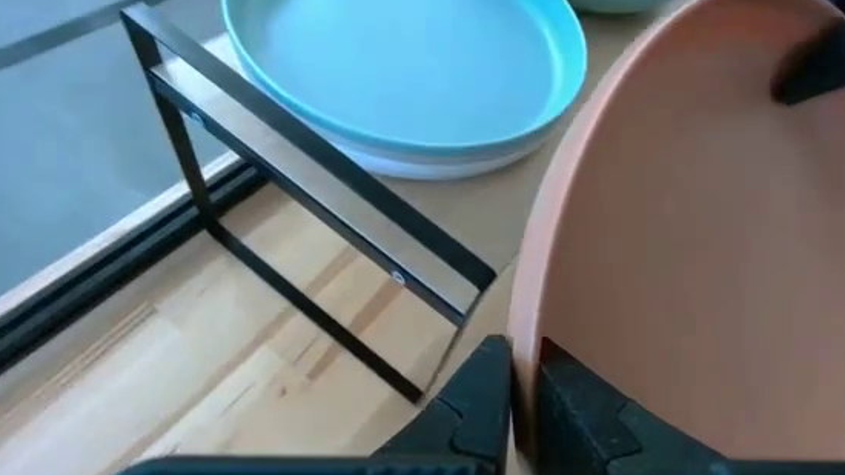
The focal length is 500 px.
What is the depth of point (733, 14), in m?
0.13
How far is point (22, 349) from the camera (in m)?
0.30
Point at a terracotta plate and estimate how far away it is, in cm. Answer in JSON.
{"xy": [729, 274], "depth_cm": 14.7}
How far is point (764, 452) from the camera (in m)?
0.15
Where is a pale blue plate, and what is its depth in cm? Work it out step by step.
Position in the image: (429, 74)
Edges: (249, 74), (584, 74)
Span in pixels = 584 - 249 = 335 px
Actual span ~ 16.7 cm
Distance = focal length * actual span / span in pixels = 500 * 16.7 / 335 = 24.9 cm
